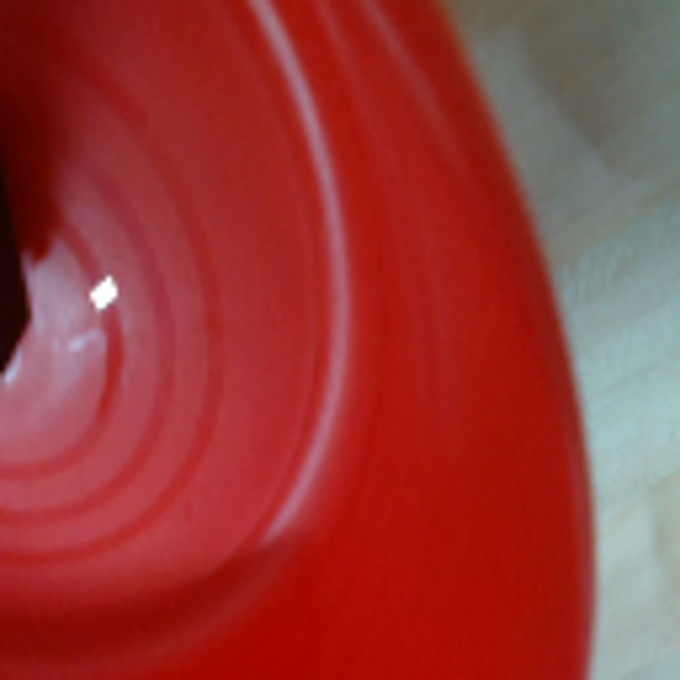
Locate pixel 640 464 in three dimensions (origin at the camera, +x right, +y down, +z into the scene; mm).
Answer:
(50, 16, 110)

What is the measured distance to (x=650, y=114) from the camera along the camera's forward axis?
85mm

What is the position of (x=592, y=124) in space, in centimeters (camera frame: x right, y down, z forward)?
(3.2, -2.0, 8.5)

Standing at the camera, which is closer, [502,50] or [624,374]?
[502,50]

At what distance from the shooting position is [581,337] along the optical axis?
9.9 centimetres

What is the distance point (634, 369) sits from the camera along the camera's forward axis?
102mm

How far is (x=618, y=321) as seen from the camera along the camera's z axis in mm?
98

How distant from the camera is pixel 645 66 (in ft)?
0.269

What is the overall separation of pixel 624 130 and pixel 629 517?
0.180 feet

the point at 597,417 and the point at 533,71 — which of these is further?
the point at 597,417

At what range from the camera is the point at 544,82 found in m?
0.082

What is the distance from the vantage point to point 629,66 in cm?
8.2

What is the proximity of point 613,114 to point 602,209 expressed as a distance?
10mm

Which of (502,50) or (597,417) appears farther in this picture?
(597,417)

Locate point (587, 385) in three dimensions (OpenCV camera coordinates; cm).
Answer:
(3.8, 0.5, 10.3)

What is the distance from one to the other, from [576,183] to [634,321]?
0.068 feet

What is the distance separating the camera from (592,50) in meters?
0.081

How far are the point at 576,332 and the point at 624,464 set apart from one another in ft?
0.077

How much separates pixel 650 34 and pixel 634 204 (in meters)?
0.017

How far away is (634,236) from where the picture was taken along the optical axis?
0.092 m
